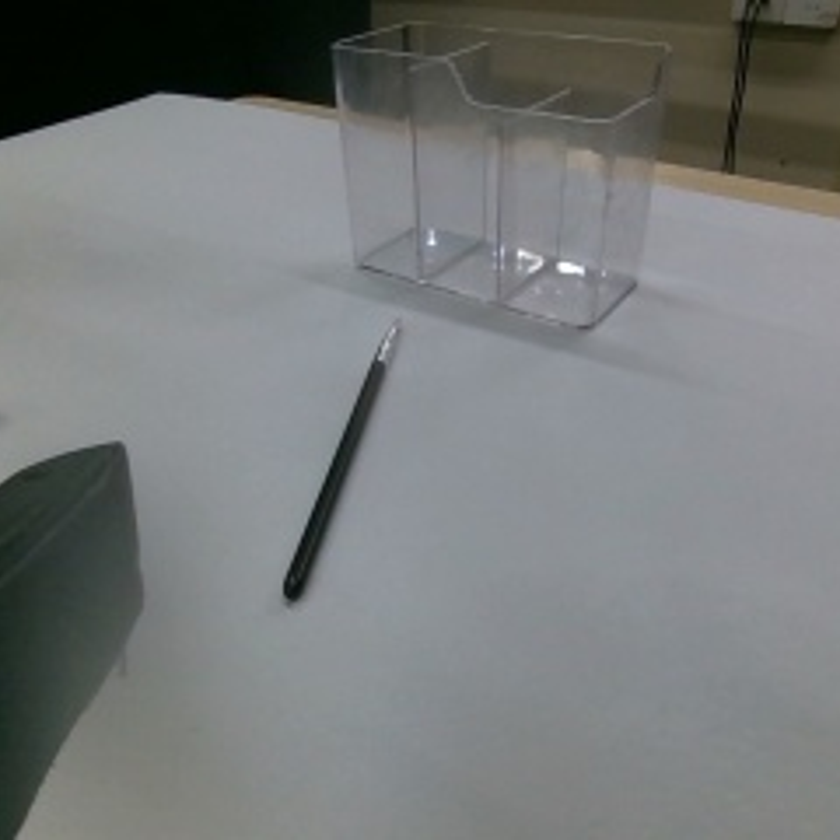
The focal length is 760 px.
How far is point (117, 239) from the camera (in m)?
0.41
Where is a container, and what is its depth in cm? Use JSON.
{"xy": [498, 120], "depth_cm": 28.4}
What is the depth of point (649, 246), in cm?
37.9
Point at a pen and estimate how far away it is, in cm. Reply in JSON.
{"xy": [302, 565], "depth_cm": 21.1}
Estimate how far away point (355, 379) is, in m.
0.29
